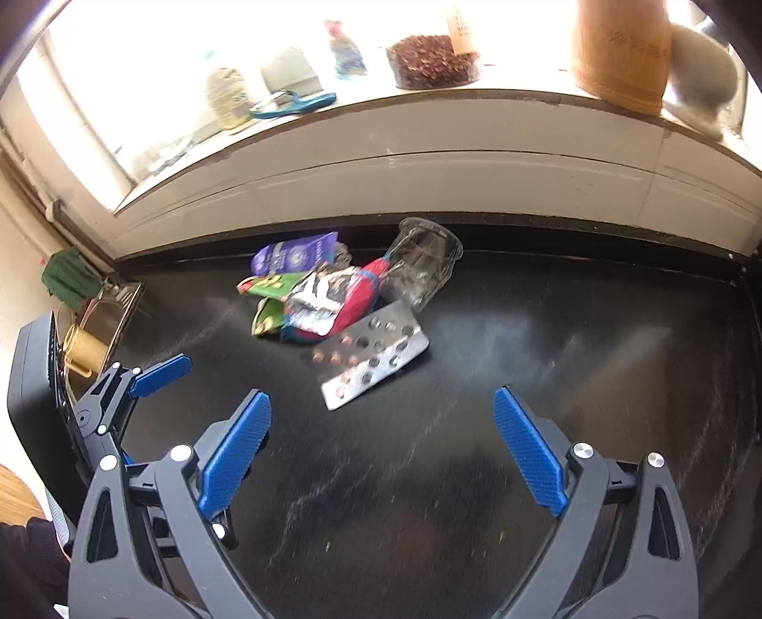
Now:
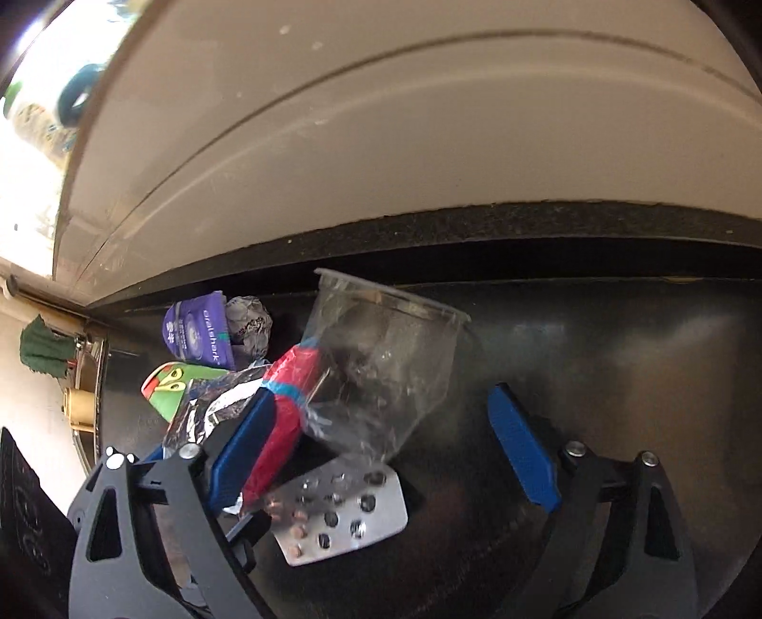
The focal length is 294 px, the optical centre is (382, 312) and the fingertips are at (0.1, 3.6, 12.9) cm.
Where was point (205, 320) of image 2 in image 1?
[316, 246]
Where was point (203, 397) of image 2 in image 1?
[320, 272]
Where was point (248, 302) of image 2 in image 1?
[341, 244]
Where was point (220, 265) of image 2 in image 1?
[326, 222]
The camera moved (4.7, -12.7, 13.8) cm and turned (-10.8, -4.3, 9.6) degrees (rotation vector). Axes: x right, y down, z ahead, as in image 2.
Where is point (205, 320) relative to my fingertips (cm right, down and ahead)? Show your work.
Match in image 1: (316, 246)
Lens distortion: noticeable, but triangulation still works here
Without the rotation = (316, 246) rotated by (10.8, 4.3, -9.6) degrees = (320, 197)
Parallax in y = 197 - 320 = -123 px
Pixels from centre = 197 - 312 = -115 px
Depth = (focal length * move down - pixels from centre * move ahead) / parallax = (294 * (-12.7) - (-115) * 13.8) / (-123) = (-3733.8 - (-1587)) / (-123) = -2146.8 / (-123) = 17.5 cm
Right of the camera: about -12.2 cm
Down from the camera: about 0.5 cm
From the fingertips = (right, down, depth) - fingertips = (-12.2, 0.5, 17.5) - (0.1, 3.6, 12.9) = (-12.3, -3.1, 4.6) cm
Would the fingertips close on that exact spot? no
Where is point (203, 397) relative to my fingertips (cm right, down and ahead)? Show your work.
Match in image 1: (320, 272)
Lens distortion: too large to triangulate
Depth by eye: about 13.1 cm
Right of the camera: about -9.6 cm
Down from the camera: about 4.6 cm
From the fingertips = (right, down, depth) - fingertips = (-9.6, 4.6, 13.1) - (0.1, 3.6, 12.9) = (-9.7, 1.0, 0.2) cm
Would the fingertips close on that exact spot? no
